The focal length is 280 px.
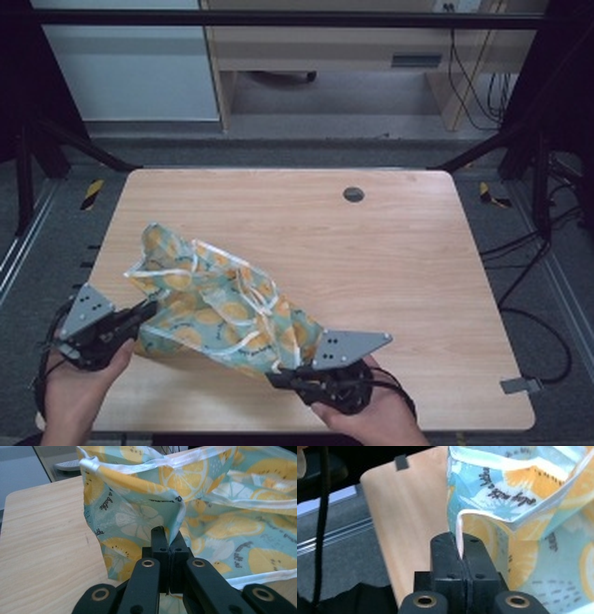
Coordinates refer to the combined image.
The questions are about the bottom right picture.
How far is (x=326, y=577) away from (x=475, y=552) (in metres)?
1.221

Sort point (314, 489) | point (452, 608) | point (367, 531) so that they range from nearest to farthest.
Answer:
point (452, 608) < point (314, 489) < point (367, 531)

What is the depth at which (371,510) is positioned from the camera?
15.40 inches

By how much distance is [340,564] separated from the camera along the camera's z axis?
122.9 cm

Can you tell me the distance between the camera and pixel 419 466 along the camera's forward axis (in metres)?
0.455

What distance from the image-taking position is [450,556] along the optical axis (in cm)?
9.5

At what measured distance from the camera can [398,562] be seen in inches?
12.20

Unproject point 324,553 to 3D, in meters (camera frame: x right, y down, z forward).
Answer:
(-0.572, 0.113, 1.293)

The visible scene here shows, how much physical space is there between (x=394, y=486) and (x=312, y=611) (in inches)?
8.21

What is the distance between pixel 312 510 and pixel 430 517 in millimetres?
1423

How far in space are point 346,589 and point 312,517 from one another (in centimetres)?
59.5

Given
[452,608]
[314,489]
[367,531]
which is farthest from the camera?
[367,531]

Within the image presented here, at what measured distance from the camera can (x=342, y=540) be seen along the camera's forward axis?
134.5 centimetres

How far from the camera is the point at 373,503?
0.401 m

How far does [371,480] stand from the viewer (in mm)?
449

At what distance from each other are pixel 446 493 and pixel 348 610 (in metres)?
0.205

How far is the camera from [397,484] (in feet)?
1.402

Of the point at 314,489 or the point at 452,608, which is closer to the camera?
the point at 452,608

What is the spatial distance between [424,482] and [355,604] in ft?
0.647

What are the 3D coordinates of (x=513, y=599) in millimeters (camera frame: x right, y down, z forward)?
(17, 18, 72)

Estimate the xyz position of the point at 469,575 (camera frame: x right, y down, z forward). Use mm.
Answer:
(7, 14, 83)
